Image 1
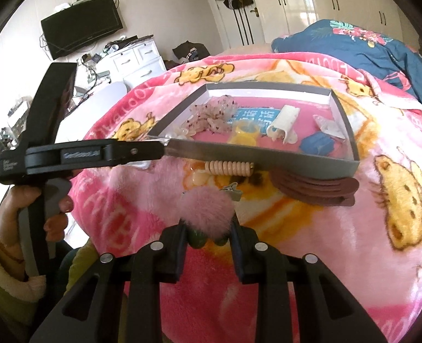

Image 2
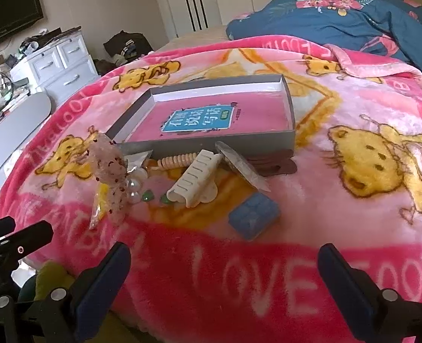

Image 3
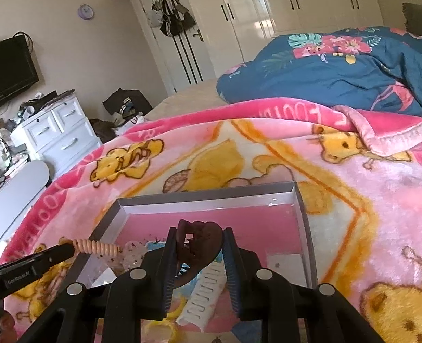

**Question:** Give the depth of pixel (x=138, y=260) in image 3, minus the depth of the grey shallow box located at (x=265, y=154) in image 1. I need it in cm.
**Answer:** 4.5 cm

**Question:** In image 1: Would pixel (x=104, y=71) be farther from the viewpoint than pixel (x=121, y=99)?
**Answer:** yes

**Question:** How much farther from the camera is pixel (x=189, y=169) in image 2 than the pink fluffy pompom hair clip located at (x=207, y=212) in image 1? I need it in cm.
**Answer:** 15.6 cm

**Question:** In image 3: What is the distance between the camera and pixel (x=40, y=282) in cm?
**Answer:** 24.7 cm

